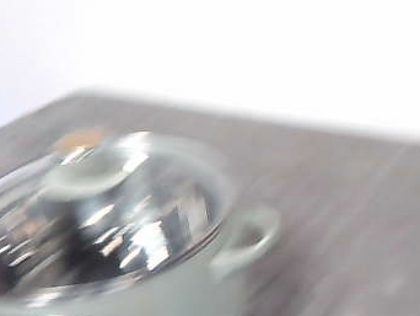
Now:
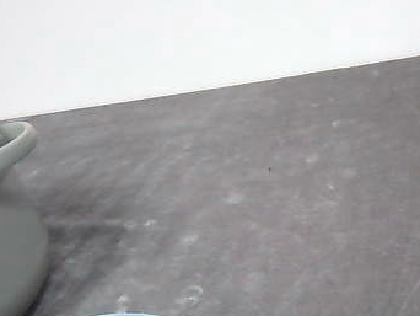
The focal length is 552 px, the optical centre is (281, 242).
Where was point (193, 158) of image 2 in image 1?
[365, 220]
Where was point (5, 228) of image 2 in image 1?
[233, 292]
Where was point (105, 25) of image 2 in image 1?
[314, 60]
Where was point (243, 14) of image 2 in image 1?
out of view
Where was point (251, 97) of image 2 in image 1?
out of view
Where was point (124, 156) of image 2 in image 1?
[306, 196]
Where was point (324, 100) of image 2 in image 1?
out of view
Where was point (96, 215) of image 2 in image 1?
[280, 258]
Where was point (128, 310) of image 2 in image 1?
out of view
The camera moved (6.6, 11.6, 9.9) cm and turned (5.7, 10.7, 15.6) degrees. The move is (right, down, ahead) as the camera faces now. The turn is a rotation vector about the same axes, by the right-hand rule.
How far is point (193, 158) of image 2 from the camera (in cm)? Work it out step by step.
Match in image 1: (365, 220)
Lens distortion: small
With the camera's turn undone = (365, 220) rotated by (-5.7, -10.7, -15.6) degrees = (261, 267)
Disparity in y = 267 - 158 = 109 px
Pixels from centre = 267 - 242 = 25 px
Depth = (focal length * move down - pixels from centre * move ahead) / disparity = (552 * 11.6 - 25 * 9.9) / 109 = (6403.2 - 247.5) / 109 = 6155.7 / 109 = 56.5 cm
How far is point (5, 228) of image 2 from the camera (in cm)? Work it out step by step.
Match in image 1: (233, 292)
Lens distortion: small
With the camera's turn undone = (233, 292) rotated by (-5.7, -10.7, -15.6) degrees = (150, 376)
Disparity in y = 376 - 228 = 148 px
Pixels from centre = 376 - 242 = 134 px
Depth = (focal length * move down - pixels from centre * move ahead) / disparity = (552 * 11.6 - 134 * 9.9) / 148 = (6403.2 - 1326.6) / 148 = 5076.6 / 148 = 34.3 cm
